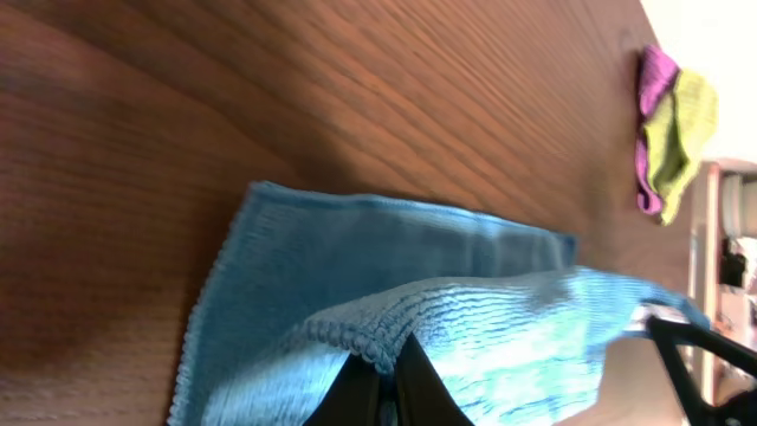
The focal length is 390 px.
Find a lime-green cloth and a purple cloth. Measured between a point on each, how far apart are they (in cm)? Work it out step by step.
Lime-green cloth: pixel (679, 129), depth ≈ 48.2 cm
Purple cloth: pixel (660, 70), depth ≈ 47.8 cm
Difference in the image plane ≈ 7.8 cm
Depth difference = 48.2 - 47.8 = 0.4 cm
Total distance = √(difference in the image plane² + depth difference²) = √(7.8² + 0.4²) = 7.8 cm
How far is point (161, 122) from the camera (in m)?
0.113
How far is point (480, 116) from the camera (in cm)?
23.2
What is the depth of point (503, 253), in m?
0.244
